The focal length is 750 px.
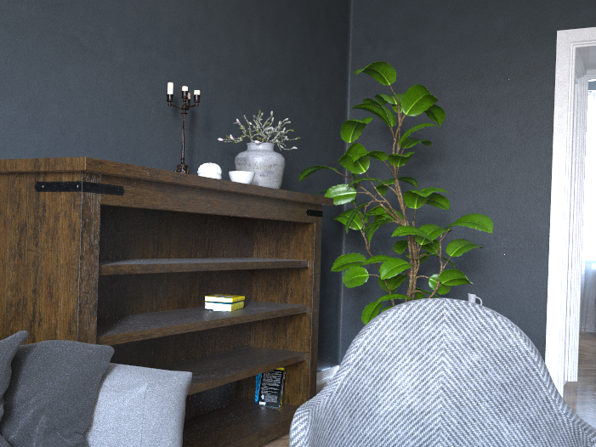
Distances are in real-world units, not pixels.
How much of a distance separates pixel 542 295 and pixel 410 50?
1.82 metres

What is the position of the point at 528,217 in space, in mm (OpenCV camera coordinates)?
(1431, -38, 4807)

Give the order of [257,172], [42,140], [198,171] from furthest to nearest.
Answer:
[257,172], [198,171], [42,140]

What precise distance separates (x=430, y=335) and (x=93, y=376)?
83 cm

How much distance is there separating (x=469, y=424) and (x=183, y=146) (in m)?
1.87

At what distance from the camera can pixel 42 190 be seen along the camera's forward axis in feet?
7.55

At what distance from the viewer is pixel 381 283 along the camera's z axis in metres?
4.37

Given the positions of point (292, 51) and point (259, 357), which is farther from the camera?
point (292, 51)

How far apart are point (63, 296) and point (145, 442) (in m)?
0.65

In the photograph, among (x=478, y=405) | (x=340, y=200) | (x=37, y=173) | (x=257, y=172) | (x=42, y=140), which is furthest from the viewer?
(x=340, y=200)

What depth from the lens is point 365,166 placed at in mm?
4021

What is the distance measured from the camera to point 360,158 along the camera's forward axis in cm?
399

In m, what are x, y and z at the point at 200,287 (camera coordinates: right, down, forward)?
(-0.47, 0.31, 3.56)

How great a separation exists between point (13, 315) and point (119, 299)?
0.69 m

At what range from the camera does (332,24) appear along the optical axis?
16.7ft

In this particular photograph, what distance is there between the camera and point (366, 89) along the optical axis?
17.3 feet

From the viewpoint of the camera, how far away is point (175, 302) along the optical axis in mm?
3372

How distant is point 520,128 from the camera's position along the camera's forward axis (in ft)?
15.9

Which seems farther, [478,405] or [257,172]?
[257,172]

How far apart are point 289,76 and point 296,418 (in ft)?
10.3

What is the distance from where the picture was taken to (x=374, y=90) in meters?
5.26

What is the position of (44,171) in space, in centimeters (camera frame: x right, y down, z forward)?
(-78, -16, 227)

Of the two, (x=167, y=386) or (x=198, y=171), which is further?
(x=198, y=171)
